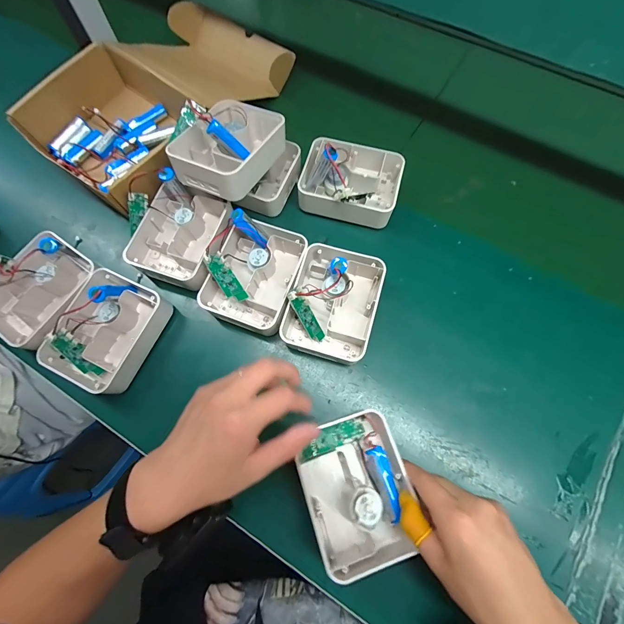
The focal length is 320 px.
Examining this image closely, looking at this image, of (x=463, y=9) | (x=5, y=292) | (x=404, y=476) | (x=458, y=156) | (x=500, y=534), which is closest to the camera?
(x=500, y=534)

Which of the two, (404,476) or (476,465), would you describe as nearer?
(404,476)

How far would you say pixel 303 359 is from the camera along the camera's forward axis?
0.392m

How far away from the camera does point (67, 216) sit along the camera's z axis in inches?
18.21

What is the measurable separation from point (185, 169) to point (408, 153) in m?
0.327

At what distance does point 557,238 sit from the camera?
44.0 cm

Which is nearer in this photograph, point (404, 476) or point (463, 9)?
point (404, 476)

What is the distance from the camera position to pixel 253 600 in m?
0.364

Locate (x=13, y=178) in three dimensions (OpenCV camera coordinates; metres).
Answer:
(-0.472, -0.212, 0.494)

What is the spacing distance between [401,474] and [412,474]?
0.014 meters

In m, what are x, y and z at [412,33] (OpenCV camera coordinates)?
(0.200, -0.555, 0.632)

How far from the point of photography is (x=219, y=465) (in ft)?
0.774

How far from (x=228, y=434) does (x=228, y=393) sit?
32 millimetres

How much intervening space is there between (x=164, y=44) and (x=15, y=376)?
61.2 cm

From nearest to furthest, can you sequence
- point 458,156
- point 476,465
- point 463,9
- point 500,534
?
point 500,534, point 476,465, point 458,156, point 463,9

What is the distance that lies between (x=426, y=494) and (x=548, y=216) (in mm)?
410

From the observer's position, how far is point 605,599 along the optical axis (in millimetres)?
316

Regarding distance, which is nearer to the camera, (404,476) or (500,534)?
(500,534)

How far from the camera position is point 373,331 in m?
0.403

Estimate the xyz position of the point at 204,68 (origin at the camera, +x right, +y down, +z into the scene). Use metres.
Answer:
(-0.198, -0.448, 0.578)

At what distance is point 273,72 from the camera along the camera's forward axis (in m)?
0.495

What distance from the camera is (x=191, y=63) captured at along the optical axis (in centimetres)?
56.7

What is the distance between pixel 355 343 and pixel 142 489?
254mm
